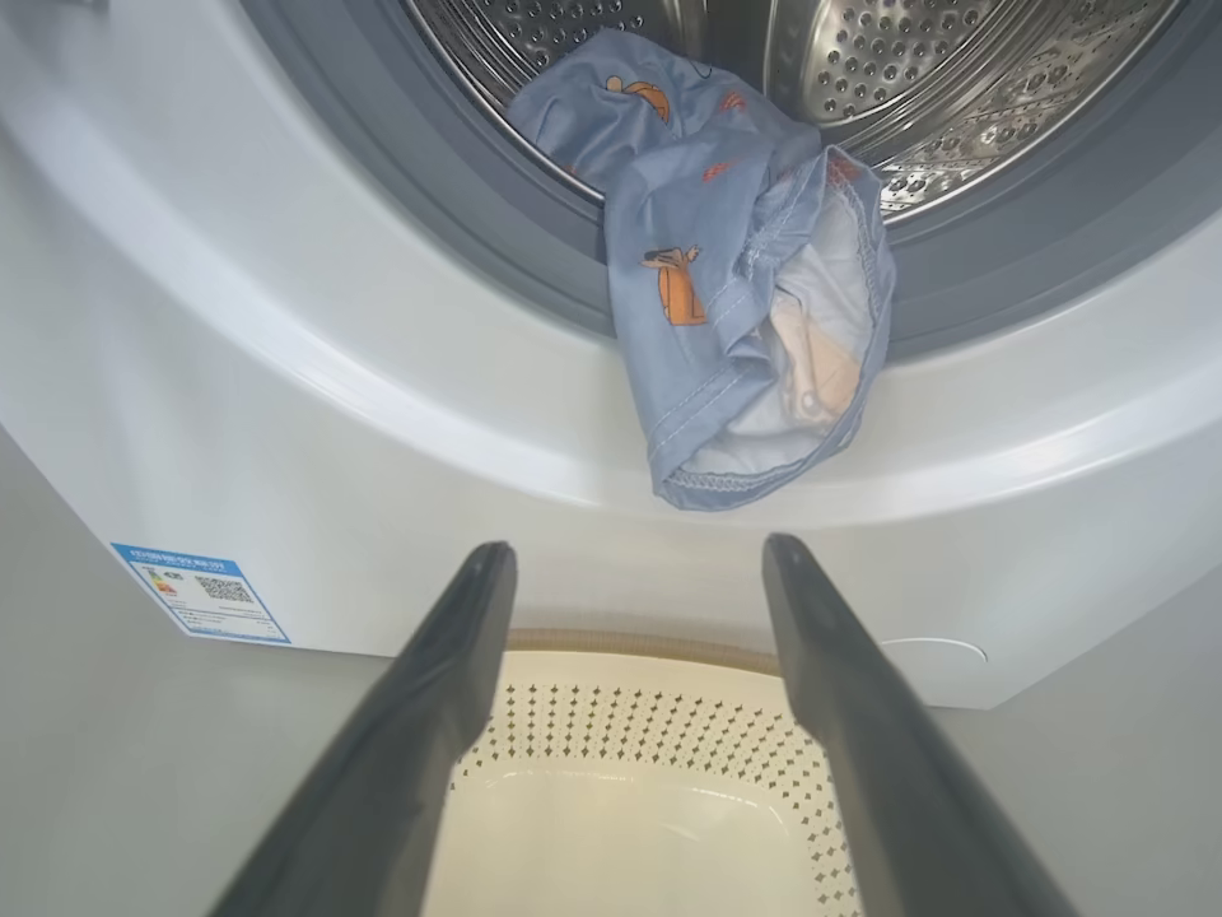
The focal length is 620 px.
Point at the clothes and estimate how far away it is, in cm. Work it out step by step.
Location: (736, 294)
Endpoints: (609, 292), (881, 187)
Size in pixels = √((881 - 609)² + (292 - 187)²) = 292 px
True size ≈ 9.3 cm
Depth = focal length · true size / size in pixels = 620 · 9.3 / 292 = 19.7 cm
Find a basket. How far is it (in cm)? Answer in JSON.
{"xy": [633, 790], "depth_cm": 39.2}
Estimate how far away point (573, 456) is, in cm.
26.5
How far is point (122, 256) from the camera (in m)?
0.181
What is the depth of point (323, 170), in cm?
18.0
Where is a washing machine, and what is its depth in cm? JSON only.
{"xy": [224, 381], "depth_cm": 21.8}
